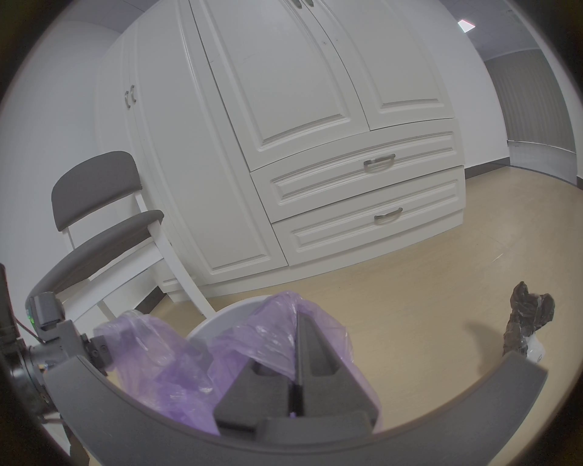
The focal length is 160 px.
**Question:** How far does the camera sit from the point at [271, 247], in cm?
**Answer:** The depth is 57.1 centimetres.

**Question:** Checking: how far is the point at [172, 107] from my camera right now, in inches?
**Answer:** Close to 15.2 inches.

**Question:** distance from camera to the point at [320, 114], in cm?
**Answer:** Somewhere near 39.6 centimetres.

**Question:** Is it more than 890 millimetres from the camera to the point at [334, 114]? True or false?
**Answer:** False

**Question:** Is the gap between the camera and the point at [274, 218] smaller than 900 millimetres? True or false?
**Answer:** True

